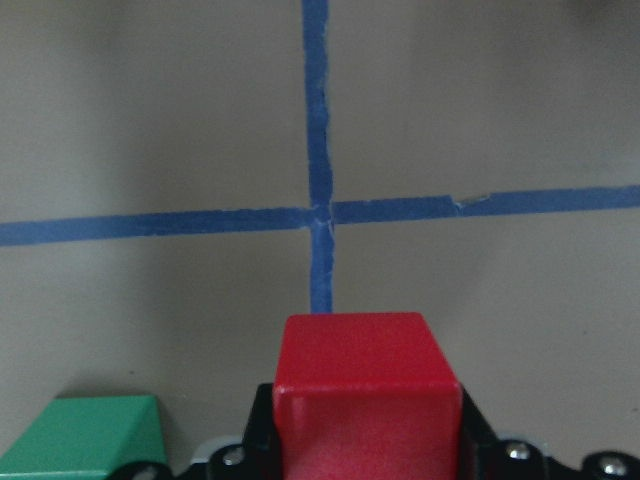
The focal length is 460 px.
From where the picture was taken, point (569, 297) is about 209 millimetres away.
Comparing point (22, 43) and point (321, 373), the more distant object is point (22, 43).
Point (5, 443) lies at roughly 222 millimetres from the camera.
The range from the camera to point (95, 140) is 183 millimetres.
Of point (213, 306) and point (173, 48), the more distant from the viewpoint is point (213, 306).
